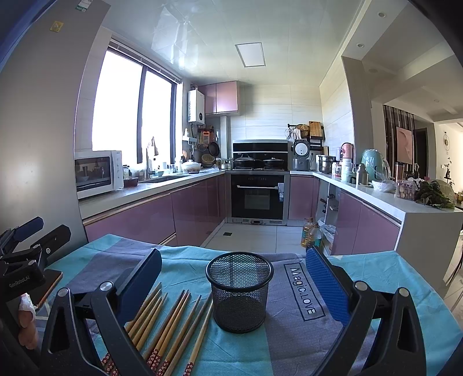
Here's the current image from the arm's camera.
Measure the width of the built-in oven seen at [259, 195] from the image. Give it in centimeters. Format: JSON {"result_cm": 82}
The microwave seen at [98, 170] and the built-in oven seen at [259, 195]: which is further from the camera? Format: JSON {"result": "built-in oven"}
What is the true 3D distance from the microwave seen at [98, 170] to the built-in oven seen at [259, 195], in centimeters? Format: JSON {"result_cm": 207}
